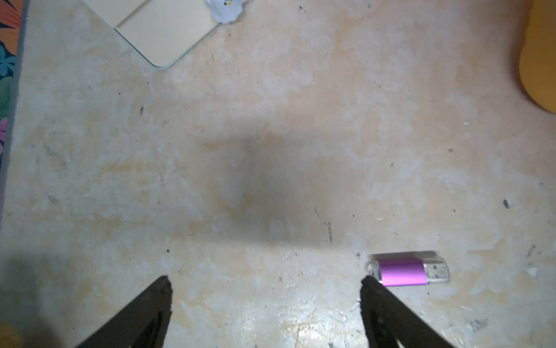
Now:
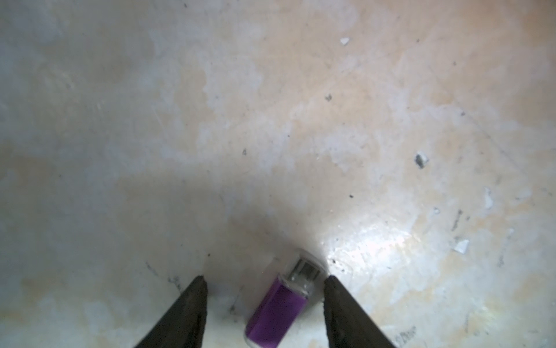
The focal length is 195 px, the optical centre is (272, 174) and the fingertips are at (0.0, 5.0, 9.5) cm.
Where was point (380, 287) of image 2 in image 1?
[464, 279]
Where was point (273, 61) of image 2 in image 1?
[421, 122]
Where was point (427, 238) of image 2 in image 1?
[506, 256]
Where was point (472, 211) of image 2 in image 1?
[543, 249]
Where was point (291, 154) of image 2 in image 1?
[420, 174]
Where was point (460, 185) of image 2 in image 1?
[535, 228]
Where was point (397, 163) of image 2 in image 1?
[489, 200]
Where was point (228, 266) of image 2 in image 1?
[363, 226]
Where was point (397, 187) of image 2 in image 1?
[487, 215]
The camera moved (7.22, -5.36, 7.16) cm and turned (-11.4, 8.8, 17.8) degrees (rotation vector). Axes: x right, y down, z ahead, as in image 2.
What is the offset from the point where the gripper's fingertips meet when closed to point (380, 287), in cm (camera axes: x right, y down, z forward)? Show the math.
Same point in image 1: (464, 279)
Lens distortion: small
With the camera's turn undone = (464, 279) rotated by (11.4, -8.8, -17.8) degrees = (418, 177)
Shift in y = 177 - 287 = -110 px
Pixels from centre = 177 - 174 = 3 px
Depth = (focal length * move down - pixels from centre * move ahead) / shift = (195 * (-5.36) - 3 * 7.16) / (-110) = (-1045.2 - 21.48) / (-110) = -1066.68 / (-110) = 9.7 cm
Right of the camera ≈ 5.4 cm
Down from the camera ≈ 5.3 cm
Offset = (right, down, depth) - fingertips = (5.4, 5.3, 9.7) - (0.0, 5.0, 9.5) = (5.4, 0.3, 0.2) cm
Between the fingers? no
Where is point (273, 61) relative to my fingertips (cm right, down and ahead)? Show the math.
Same point in image 1: (421, 122)
Lens distortion: small
With the camera's turn undone = (421, 122) rotated by (11.4, -8.8, -17.8) degrees = (362, 45)
Shift in x = 362 - 273 = 89 px
Pixels from centre = 362 - 272 = 90 px
Depth = (focal length * move right - pixels from centre * move ahead) / shift = (195 * 7.22 - 90 * 7.16) / 89 = (1407.9 - 644.4) / 89 = 763.5 / 89 = 8.6 cm
Right of the camera ≈ 0.0 cm
Down from the camera ≈ -4.7 cm
Offset = (right, down, depth) - fingertips = (0.0, -4.7, 8.6) - (0.0, 5.0, 9.5) = (0.0, -9.7, -0.9) cm
Between the fingers? no
